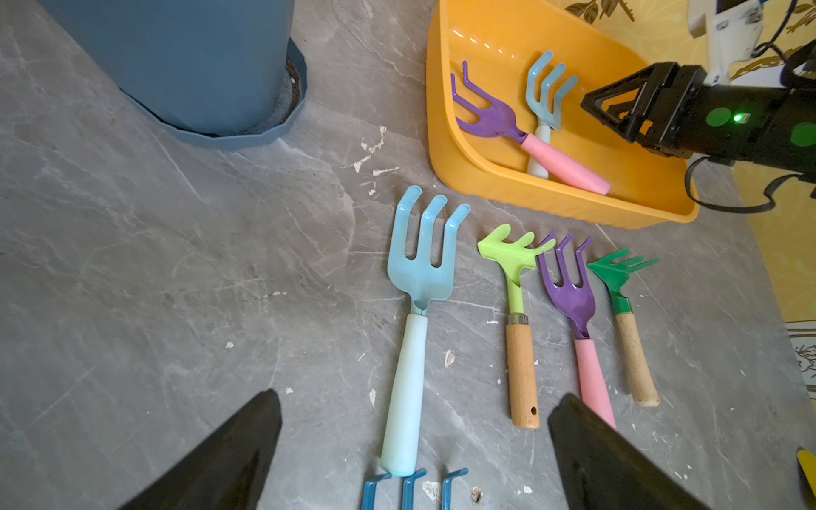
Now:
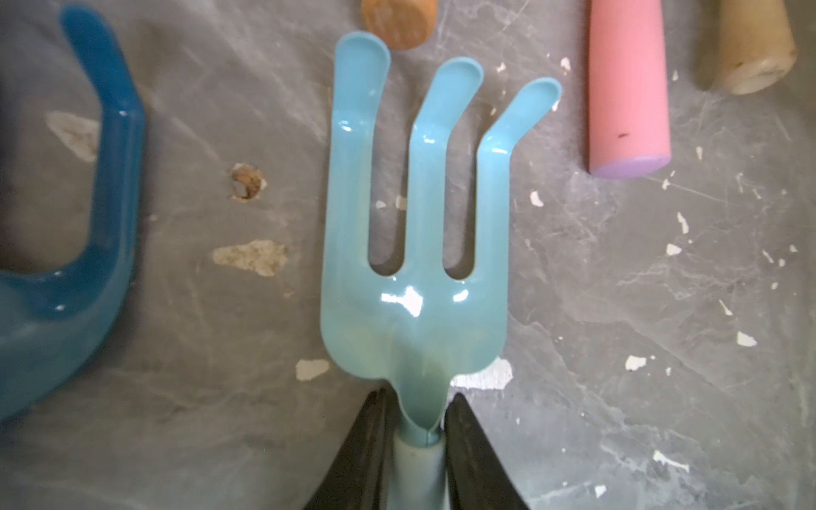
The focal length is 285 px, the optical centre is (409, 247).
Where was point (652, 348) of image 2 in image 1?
out of view
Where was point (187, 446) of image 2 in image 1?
out of view
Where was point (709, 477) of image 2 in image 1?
out of view
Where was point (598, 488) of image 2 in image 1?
out of view
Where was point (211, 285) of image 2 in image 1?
out of view
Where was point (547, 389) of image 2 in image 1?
out of view
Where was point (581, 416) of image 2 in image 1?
out of view
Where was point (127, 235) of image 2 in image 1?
out of view
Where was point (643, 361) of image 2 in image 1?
out of view
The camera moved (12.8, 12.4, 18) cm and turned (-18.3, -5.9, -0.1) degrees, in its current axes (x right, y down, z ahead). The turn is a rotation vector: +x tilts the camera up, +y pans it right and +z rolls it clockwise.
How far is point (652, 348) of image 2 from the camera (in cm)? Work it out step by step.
Same point in image 1: out of view, so can't triangulate
Depth by eye: about 13.3 cm
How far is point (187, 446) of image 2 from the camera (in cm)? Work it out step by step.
Same point in image 1: out of view, so can't triangulate
Depth by eye: about 8.3 cm
